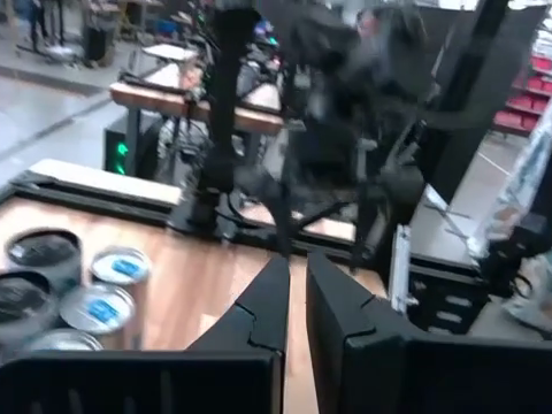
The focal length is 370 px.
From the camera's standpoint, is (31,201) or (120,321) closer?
(120,321)

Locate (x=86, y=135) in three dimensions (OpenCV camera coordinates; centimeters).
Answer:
(-179.6, -68.2, 342.4)

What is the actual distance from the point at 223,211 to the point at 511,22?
0.557 metres

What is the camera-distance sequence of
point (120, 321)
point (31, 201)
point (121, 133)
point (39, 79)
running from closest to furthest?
point (120, 321), point (31, 201), point (121, 133), point (39, 79)

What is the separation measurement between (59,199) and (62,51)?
569.1cm

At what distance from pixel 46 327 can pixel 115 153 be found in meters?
2.172

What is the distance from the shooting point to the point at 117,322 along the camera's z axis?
274mm

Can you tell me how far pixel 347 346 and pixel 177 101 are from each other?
5.833 feet

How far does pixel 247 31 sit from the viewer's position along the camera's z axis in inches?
22.94

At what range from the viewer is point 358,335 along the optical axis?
6.3cm

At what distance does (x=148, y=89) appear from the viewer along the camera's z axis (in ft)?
5.809

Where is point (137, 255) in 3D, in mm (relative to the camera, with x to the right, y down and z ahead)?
(-132, 46, 345)

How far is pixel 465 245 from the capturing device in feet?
9.634

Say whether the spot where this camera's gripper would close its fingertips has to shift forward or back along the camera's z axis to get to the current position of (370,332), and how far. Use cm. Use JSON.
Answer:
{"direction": "back", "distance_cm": 4.6}

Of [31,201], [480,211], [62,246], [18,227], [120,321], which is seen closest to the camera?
[120,321]

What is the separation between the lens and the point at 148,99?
1682mm

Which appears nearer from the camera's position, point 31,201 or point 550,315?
point 31,201

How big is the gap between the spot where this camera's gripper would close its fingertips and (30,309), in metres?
0.217

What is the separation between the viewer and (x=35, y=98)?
3.973m

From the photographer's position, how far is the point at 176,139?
2.905m

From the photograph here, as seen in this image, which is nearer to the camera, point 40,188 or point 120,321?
point 120,321

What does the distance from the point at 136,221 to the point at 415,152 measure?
53.5cm

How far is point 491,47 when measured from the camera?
568 mm

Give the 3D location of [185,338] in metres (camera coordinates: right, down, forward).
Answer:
(-0.123, 0.179, 0.498)

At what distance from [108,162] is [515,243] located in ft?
7.043

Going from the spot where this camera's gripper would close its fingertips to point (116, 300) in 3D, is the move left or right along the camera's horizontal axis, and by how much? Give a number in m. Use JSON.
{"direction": "left", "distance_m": 0.132}

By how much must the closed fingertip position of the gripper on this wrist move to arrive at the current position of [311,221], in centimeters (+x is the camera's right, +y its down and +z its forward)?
(6.3, 0.8, 61.4)
